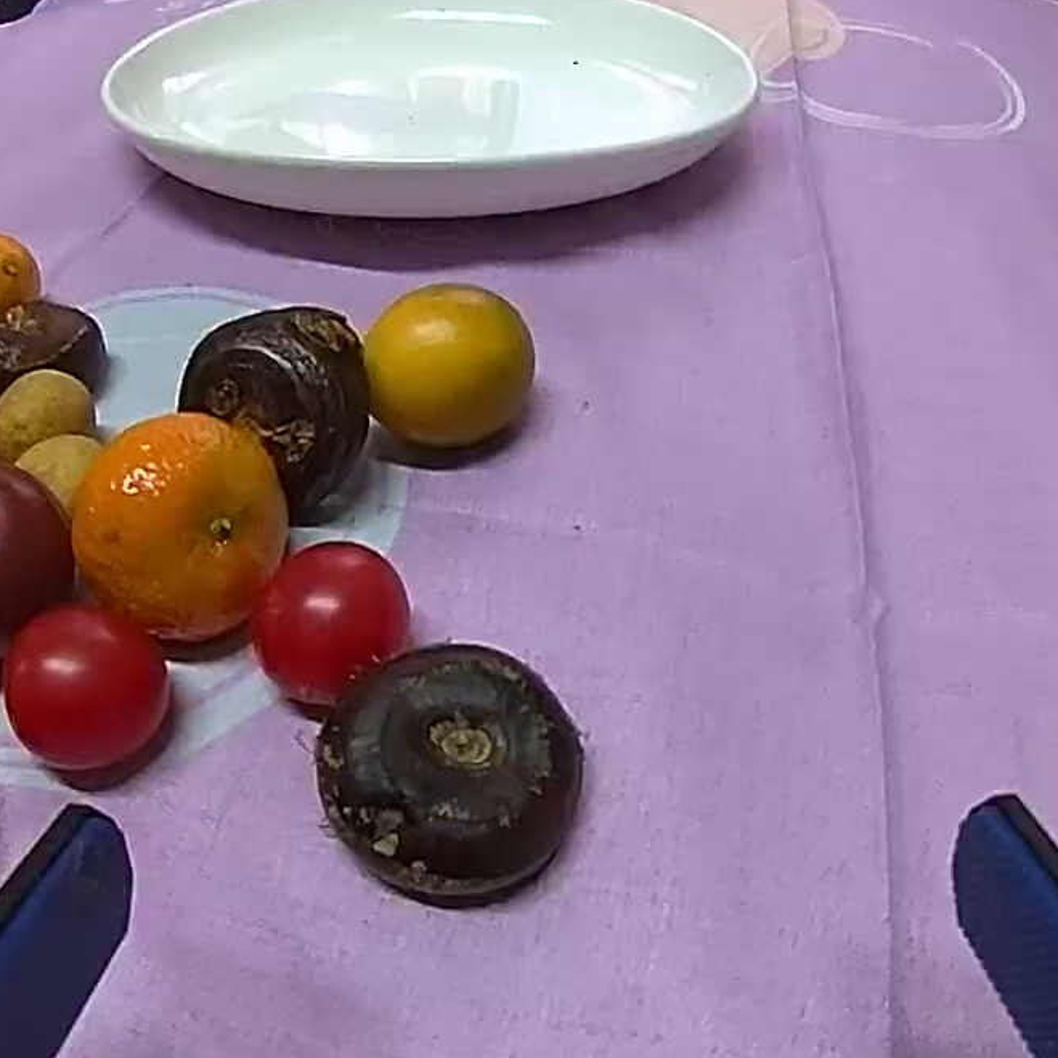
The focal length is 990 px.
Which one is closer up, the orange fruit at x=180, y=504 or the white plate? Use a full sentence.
Of the orange fruit at x=180, y=504 and the white plate, the one in front from the camera's view is the orange fruit.

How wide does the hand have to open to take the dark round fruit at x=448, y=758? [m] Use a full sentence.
The estimated width of the dark round fruit at x=448, y=758 is 0.040 m.

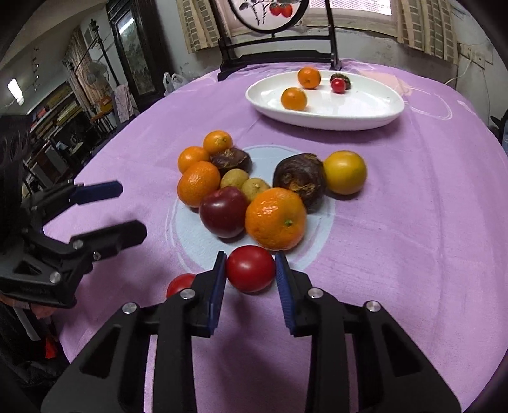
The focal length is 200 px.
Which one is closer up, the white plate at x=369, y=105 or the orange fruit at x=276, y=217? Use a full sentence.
Of the white plate at x=369, y=105 and the orange fruit at x=276, y=217, the one in front from the camera's view is the orange fruit.

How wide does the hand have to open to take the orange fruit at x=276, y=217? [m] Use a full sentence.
The estimated width of the orange fruit at x=276, y=217 is 0.040 m.

